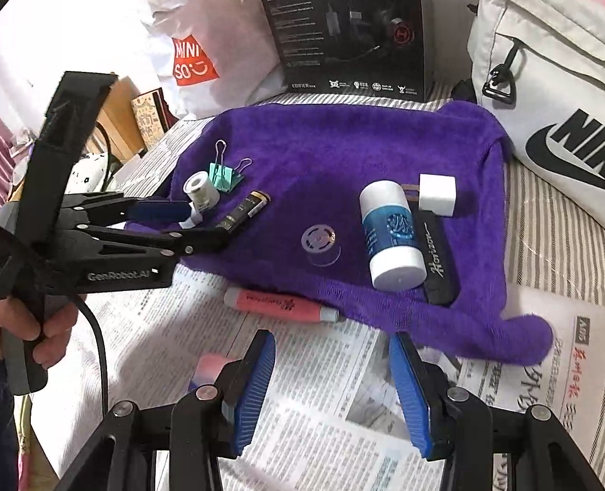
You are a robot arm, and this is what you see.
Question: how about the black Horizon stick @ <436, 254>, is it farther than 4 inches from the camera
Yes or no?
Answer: yes

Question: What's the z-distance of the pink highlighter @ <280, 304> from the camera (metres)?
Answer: 0.202 metres

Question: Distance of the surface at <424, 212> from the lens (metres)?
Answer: 0.211 metres

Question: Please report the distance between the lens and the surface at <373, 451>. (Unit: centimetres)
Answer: 13.8 centimetres

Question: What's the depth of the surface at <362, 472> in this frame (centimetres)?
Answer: 13.1 centimetres

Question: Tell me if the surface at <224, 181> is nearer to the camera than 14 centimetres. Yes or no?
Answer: no

